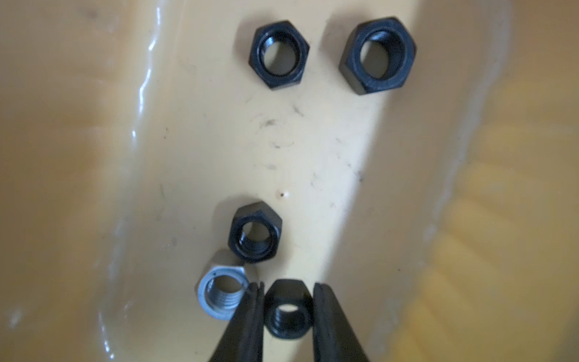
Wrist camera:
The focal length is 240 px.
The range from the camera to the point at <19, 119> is 6.3 centimetres.
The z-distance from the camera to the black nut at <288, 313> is 9.8 centimetres.
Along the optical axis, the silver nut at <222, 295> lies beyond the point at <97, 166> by 2.2 centimetres.
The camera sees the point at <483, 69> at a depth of 9.6 centimetres.
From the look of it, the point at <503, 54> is 9.2 centimetres from the camera.
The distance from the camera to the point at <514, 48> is 9.0 centimetres.
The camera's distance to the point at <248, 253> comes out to 10.5 centimetres.
